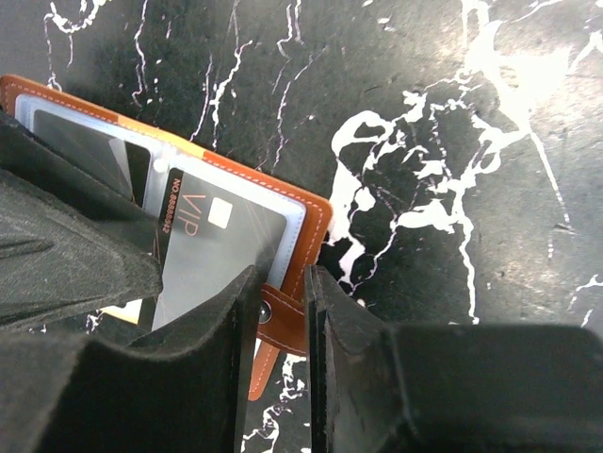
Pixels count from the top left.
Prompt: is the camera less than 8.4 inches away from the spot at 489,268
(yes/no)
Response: Yes

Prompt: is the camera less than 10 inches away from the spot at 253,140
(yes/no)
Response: Yes

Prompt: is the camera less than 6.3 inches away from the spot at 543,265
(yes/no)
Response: Yes

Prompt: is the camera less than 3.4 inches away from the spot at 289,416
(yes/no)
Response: No

